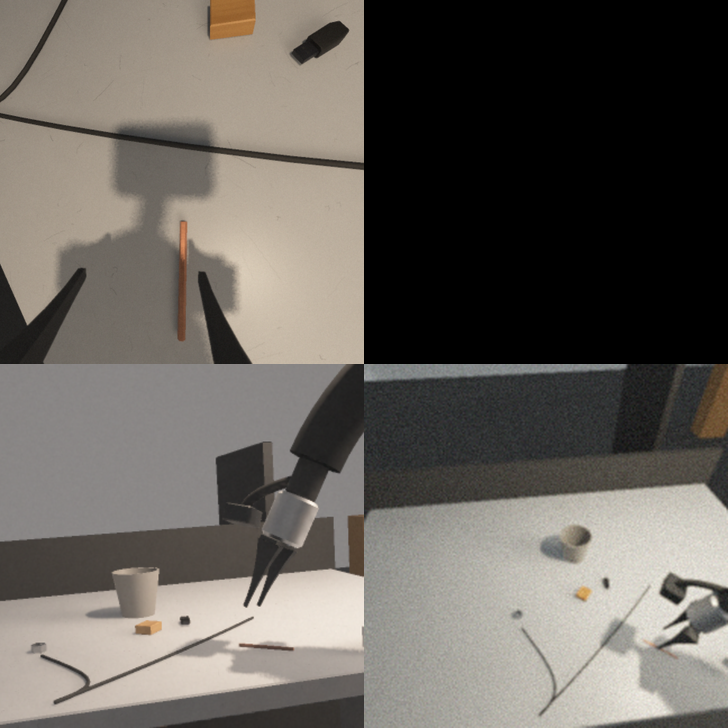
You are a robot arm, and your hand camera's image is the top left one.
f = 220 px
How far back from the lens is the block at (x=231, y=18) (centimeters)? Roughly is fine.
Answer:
17
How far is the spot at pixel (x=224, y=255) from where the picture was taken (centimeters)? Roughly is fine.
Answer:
15
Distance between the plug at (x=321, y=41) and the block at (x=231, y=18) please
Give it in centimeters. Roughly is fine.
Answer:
7
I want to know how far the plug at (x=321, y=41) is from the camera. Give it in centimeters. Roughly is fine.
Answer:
17
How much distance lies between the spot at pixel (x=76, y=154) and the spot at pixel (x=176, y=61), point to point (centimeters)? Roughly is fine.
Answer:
12
